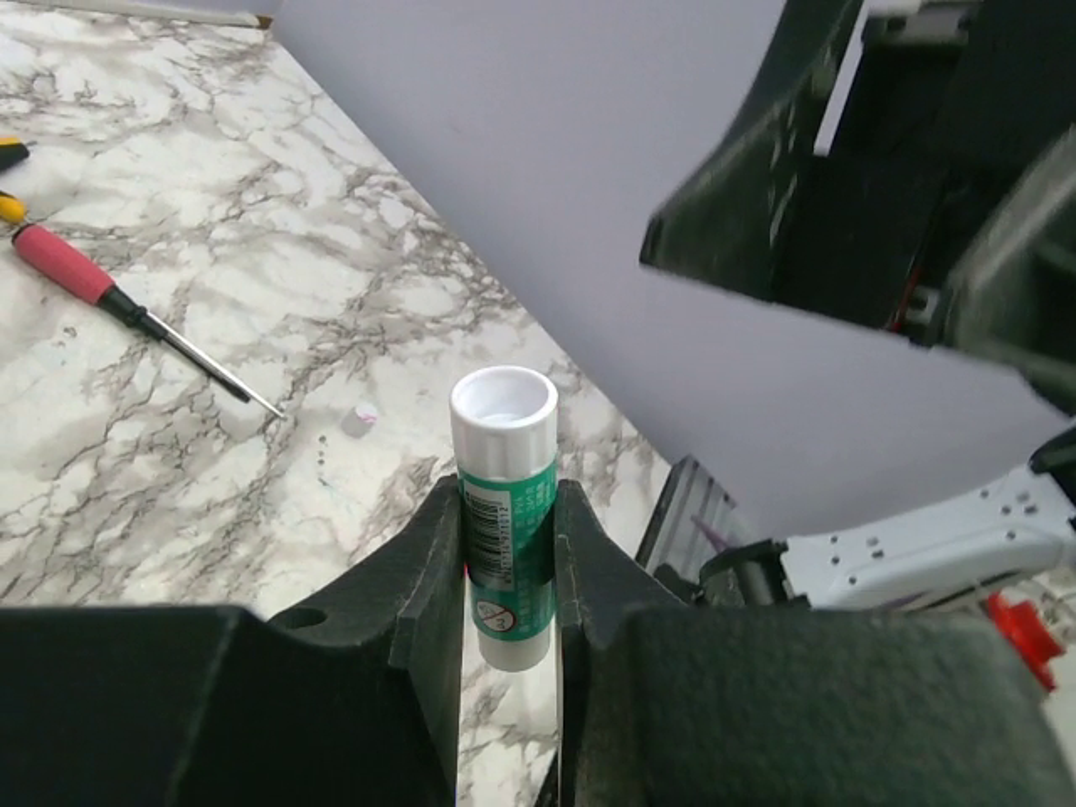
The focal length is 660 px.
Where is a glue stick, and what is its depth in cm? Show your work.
Position in the image: (501, 404)
Edges: (463, 519), (550, 519)
Span in pixels = 550 − 463 = 87 px
True span ≈ 1.6 cm
Distance from the camera = focal length × true span ÷ span in pixels = 660 × 1.6 ÷ 87 = 12.1 cm
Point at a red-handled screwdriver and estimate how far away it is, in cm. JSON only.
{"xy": [39, 247], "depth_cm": 39.6}
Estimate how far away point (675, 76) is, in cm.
66.4
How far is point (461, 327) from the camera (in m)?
0.684
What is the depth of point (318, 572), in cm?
41.8
